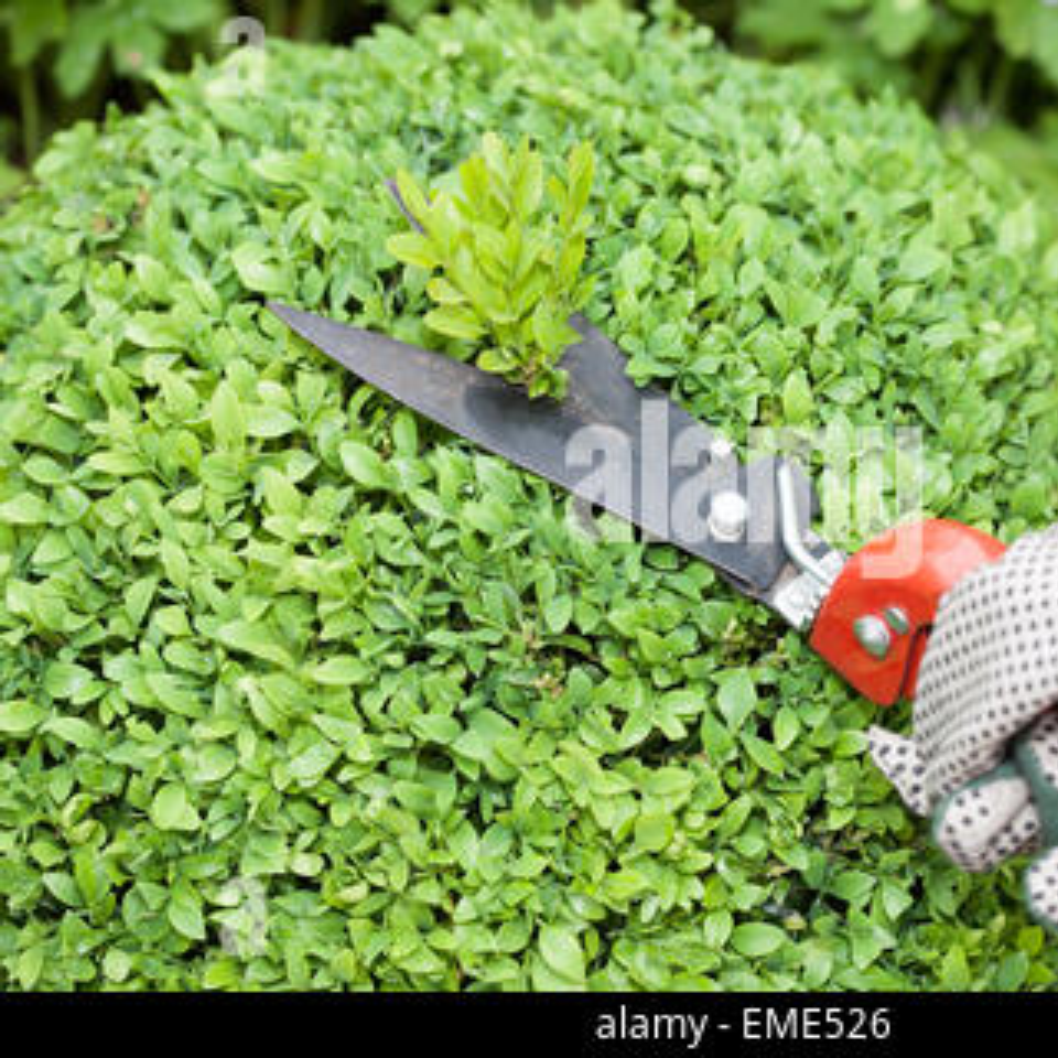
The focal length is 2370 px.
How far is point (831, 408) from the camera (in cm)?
68.4
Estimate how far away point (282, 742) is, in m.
0.645
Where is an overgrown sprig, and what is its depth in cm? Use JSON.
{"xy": [504, 256], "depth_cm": 62.8}
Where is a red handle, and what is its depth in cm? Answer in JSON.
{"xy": [907, 616], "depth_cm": 63.9}
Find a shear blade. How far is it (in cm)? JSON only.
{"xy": [586, 441], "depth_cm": 65.8}
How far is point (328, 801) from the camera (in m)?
0.642
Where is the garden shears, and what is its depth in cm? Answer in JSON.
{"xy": [805, 570], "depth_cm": 64.8}
